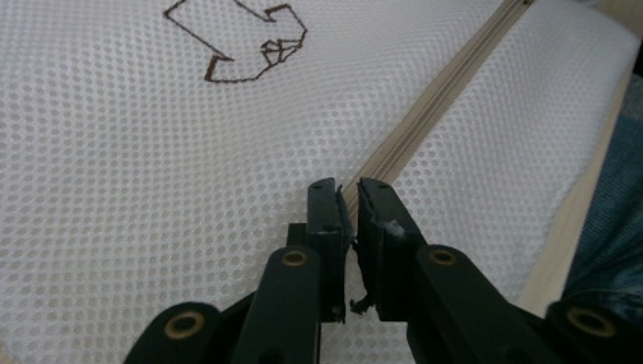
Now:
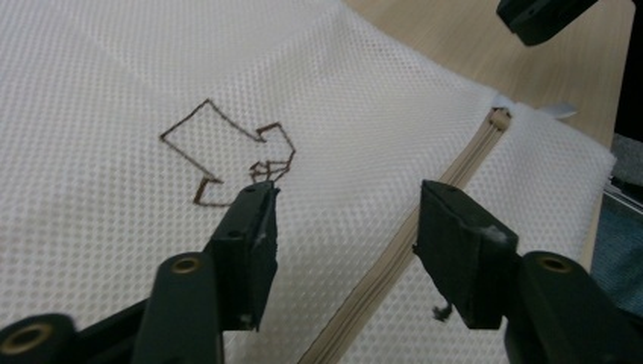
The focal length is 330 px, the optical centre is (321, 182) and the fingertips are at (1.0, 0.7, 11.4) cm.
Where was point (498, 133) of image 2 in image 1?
[522, 6]
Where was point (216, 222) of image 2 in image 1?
[230, 97]
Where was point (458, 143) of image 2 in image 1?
[477, 19]
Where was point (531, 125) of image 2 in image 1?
[556, 3]
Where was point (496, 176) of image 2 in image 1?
[513, 56]
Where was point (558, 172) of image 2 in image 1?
[580, 52]
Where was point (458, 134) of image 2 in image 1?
[477, 9]
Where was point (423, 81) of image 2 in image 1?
out of view
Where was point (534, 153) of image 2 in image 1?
[557, 31]
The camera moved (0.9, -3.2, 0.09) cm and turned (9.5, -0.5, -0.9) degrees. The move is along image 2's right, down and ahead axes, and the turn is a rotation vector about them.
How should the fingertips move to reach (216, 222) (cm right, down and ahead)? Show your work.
Match in image 1: (230, 97)
Lens distortion: small
With the camera's turn undone = (230, 97) rotated by (-9.5, 0.5, 0.9) degrees = (237, 152)
Disparity in y = 152 - 222 = -70 px
Pixels from centre = 152 - 182 = -30 px
Depth = (focal length * move down - pixels from centre * move ahead) / disparity = (330 * (-3.2) - (-30) * 0.09) / (-70) = (-1056 - (-2.7)) / (-70) = -1053.3 / (-70) = 15.0 cm
Right of the camera = (x - centre x) * depth / focal length = (216 - 321) * 15.0 / 330 = -4.8 cm
Down from the camera = (y - centre y) * depth / focal length = (222 - 182) * 15.0 / 330 = 1.8 cm
Offset = (right, down, depth) - fingertips = (-4.8, 1.8, 15.0) - (1.0, 0.7, 11.4) = (-5.8, 1.1, 3.6) cm
Between the fingers? no
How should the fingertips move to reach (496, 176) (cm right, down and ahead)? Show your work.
Match in image 1: (513, 56)
Lens distortion: small
With the camera's turn undone = (513, 56) rotated by (-9.5, 0.5, 0.9) degrees = (509, 118)
Disparity in y = 118 - 176 = -58 px
Pixels from centre = 118 - 182 = -64 px
Depth = (focal length * move down - pixels from centre * move ahead) / disparity = (330 * (-3.2) - (-64) * 0.09) / (-58) = (-1056 - (-5.76)) / (-58) = -1050.24 / (-58) = 18.1 cm
Right of the camera = (x - centre x) * depth / focal length = (496 - 321) * 18.1 / 330 = 9.6 cm
Down from the camera = (y - centre y) * depth / focal length = (176 - 182) * 18.1 / 330 = -0.3 cm
Offset = (right, down, depth) - fingertips = (9.6, -0.3, 18.1) - (1.0, 0.7, 11.4) = (8.6, -1.0, 6.7) cm
Between the fingers? no
